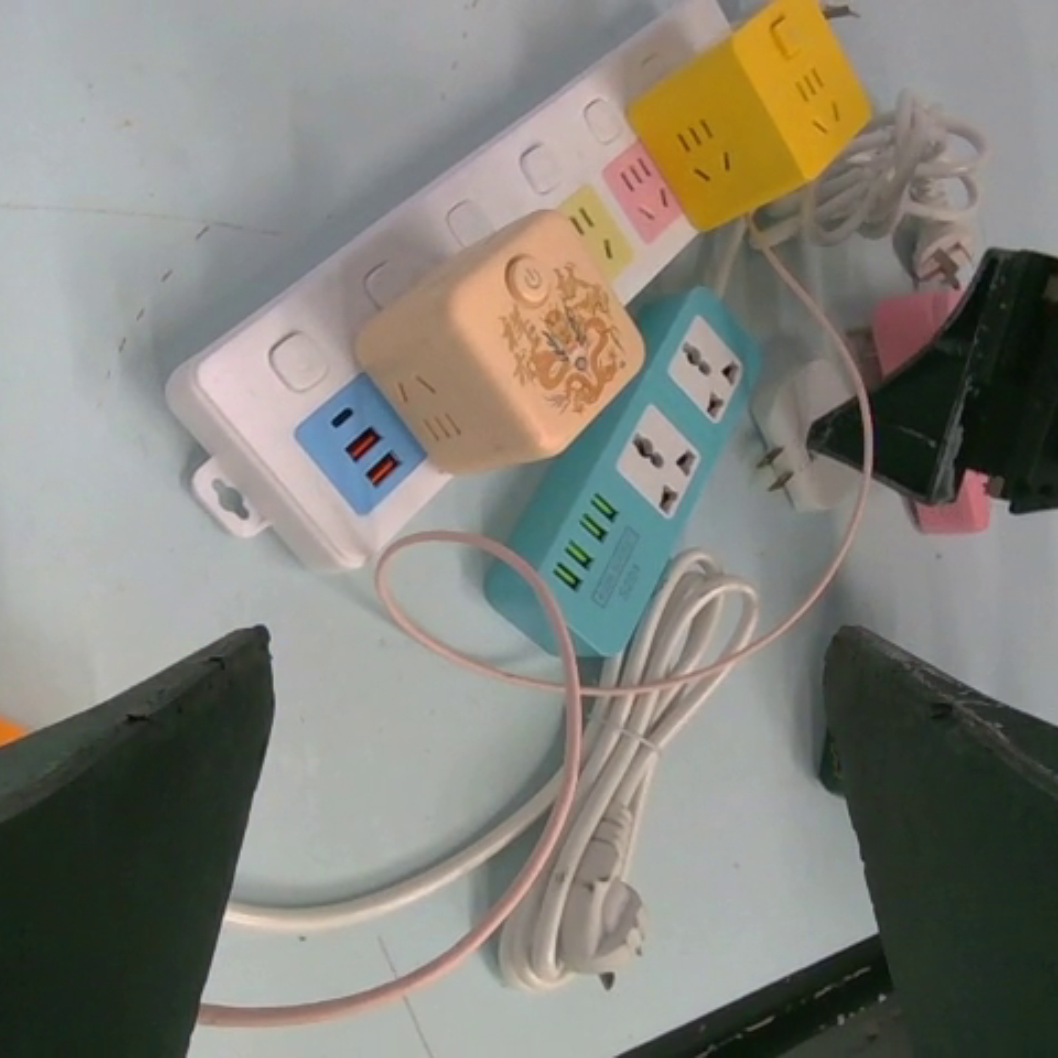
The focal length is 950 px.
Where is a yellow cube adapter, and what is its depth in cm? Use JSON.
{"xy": [746, 122], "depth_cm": 34.5}
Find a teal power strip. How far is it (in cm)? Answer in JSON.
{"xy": [598, 530], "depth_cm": 34.9}
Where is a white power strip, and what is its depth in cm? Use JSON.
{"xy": [247, 391], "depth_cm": 27.2}
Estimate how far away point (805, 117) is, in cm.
34.7
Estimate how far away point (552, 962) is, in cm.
32.4
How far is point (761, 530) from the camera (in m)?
0.45
